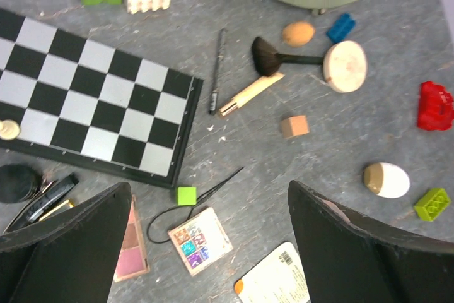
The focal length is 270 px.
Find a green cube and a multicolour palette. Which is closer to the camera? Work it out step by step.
Green cube: pixel (434, 201), depth ≈ 50.3 cm
Multicolour palette: pixel (198, 238), depth ≈ 38.4 cm
Comparison: 38.4 < 50.3
Answer: multicolour palette
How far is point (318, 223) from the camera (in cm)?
10.6
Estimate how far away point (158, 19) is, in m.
0.410
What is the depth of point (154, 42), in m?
0.404
